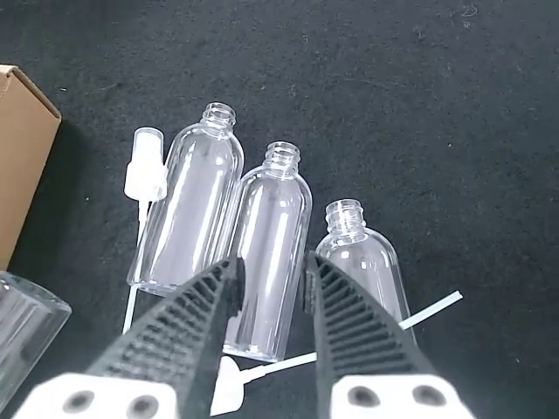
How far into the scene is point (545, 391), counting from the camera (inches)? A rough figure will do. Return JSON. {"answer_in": 7}
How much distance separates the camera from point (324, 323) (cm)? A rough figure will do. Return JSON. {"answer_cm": 10}
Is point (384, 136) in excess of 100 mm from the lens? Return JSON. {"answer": true}
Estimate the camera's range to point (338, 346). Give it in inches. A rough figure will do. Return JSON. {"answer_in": 4}
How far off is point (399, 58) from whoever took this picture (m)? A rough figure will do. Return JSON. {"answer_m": 0.25}
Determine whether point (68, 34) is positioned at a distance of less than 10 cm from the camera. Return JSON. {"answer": false}
